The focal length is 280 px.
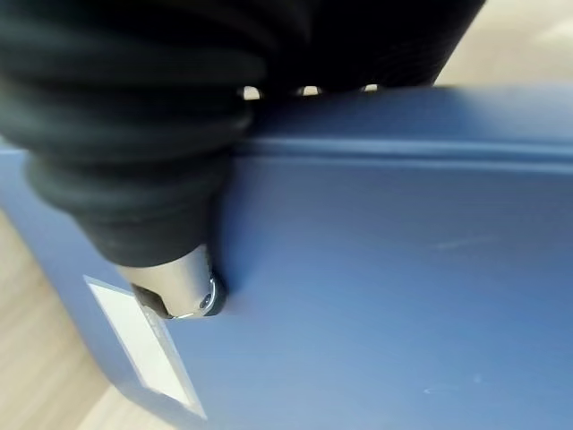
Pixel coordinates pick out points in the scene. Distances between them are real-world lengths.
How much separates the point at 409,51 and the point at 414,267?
5.4cm

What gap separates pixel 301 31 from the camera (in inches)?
2.22

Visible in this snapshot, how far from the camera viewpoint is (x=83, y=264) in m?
0.149

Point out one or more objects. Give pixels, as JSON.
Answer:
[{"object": "blue folder", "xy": [384, 269]}, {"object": "white label", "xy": [142, 354]}]

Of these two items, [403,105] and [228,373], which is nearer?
[403,105]

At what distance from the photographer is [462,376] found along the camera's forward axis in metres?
0.076

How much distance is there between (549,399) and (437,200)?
61 mm

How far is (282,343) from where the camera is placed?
0.103m

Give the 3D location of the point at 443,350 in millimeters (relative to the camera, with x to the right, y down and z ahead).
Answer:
(45, 32, 74)

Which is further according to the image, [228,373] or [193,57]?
[228,373]

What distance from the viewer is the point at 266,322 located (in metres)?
0.101

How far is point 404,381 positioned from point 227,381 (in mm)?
85

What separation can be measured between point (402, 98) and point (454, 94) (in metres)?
0.011

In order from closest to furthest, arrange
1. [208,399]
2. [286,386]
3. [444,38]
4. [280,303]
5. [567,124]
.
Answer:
[567,124] → [444,38] → [280,303] → [286,386] → [208,399]

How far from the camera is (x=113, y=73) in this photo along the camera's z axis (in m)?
0.044

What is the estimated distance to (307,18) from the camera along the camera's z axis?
0.180 ft

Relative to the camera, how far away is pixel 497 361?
0.069 metres

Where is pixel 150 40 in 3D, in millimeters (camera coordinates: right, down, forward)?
(-19, -29, 44)
